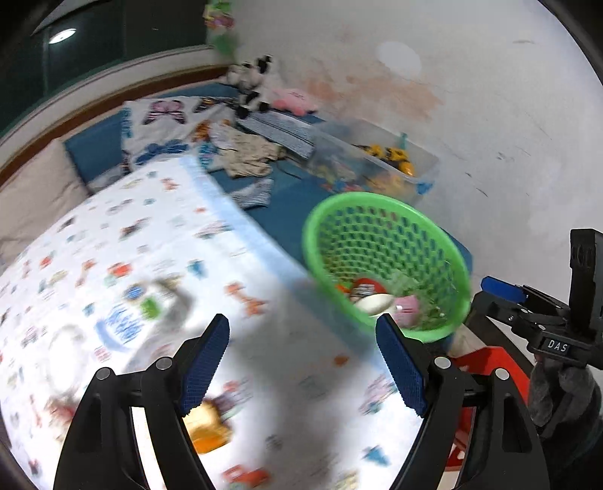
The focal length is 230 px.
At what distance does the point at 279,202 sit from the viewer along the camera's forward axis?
82.2 centimetres

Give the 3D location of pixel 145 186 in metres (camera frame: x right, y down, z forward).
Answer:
(-0.303, -0.138, 0.365)

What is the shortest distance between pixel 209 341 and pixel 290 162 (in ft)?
3.468

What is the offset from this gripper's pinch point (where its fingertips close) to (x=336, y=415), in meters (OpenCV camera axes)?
(0.034, 0.113, 0.047)

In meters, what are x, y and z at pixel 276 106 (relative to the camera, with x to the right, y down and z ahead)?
(-0.121, -0.744, 0.976)

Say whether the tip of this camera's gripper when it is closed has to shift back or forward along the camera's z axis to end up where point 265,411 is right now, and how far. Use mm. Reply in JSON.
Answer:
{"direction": "forward", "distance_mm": 44}

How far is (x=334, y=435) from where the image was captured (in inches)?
6.49

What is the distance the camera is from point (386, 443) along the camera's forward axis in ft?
0.522

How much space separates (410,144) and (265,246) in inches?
31.55

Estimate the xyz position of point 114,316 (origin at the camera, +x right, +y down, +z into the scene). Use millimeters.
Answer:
(-183, 58, 168)

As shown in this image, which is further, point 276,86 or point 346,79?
point 276,86

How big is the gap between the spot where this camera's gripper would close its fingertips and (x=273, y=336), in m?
0.107

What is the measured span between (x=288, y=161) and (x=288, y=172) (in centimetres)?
10.7

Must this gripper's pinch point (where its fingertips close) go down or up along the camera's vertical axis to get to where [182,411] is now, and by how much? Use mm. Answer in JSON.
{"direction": "down", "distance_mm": 16}

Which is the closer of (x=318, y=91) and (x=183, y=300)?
(x=183, y=300)

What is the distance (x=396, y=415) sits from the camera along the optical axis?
0.583 ft

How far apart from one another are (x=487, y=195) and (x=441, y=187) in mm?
202

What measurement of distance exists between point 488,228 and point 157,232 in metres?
1.032

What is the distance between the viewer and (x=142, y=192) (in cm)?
35.0

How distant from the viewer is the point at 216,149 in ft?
2.997

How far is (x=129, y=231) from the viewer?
0.288 metres

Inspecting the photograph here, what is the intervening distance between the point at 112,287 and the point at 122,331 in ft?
0.362

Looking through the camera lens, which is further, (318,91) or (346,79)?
(318,91)

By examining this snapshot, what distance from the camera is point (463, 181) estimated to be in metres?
0.692

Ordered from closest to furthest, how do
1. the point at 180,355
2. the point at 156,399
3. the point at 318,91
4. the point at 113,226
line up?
the point at 156,399 < the point at 180,355 < the point at 113,226 < the point at 318,91

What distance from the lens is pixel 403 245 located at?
0.424 metres

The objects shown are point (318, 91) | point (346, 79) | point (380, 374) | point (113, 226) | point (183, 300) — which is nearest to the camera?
point (380, 374)
